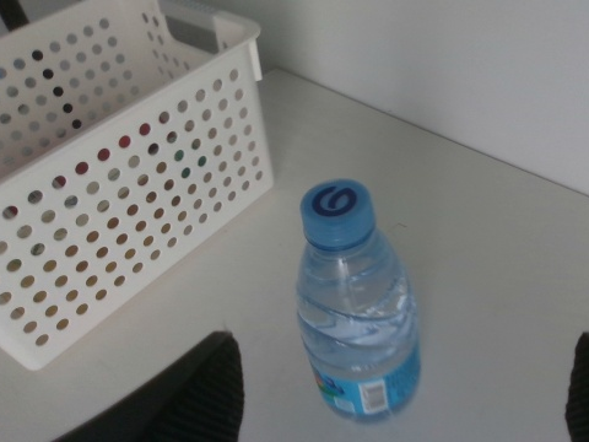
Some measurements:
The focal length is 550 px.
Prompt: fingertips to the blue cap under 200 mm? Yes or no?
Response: yes

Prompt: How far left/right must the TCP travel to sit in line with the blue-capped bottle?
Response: To line the gripper up with the blue-capped bottle, it needs to move 17 mm left.

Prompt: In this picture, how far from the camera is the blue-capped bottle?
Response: The estimated depth of the blue-capped bottle from the camera is 250 mm.

